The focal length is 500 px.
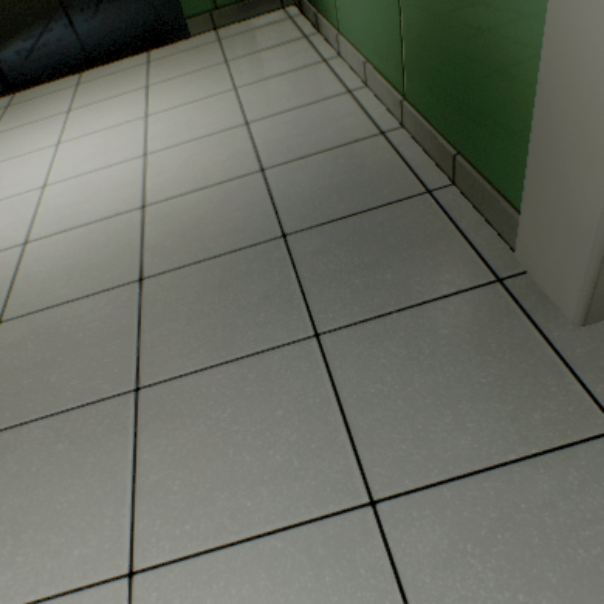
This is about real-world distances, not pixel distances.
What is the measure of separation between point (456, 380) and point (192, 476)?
63cm

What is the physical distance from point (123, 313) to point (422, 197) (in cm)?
104

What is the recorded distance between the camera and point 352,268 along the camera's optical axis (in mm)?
1493

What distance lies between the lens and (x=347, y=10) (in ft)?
8.27

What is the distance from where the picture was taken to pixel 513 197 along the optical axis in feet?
4.45

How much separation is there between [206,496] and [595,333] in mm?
945

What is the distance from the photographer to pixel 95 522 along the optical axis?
1022mm

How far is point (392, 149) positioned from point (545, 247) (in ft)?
3.03

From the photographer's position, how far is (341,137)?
7.06 ft

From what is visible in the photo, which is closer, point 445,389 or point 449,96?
point 445,389

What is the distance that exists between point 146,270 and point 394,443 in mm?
1091

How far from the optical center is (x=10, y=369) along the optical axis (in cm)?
148

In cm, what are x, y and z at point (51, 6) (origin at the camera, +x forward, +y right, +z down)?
(368, -169, -195)

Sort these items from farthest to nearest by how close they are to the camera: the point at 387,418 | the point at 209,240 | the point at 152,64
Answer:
the point at 152,64 > the point at 209,240 > the point at 387,418

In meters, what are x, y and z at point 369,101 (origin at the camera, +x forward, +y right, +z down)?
(2.35, 0.30, -0.87)

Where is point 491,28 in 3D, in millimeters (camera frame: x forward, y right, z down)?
(1277, 449, -632)

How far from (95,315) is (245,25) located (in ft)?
9.55

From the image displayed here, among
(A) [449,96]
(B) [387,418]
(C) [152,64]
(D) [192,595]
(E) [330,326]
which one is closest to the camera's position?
(D) [192,595]

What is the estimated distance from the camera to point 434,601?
77 centimetres

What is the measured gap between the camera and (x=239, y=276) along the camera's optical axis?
1585mm

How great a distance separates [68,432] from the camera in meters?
1.24

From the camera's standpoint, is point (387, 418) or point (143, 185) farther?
point (143, 185)

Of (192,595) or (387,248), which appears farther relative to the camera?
(387,248)
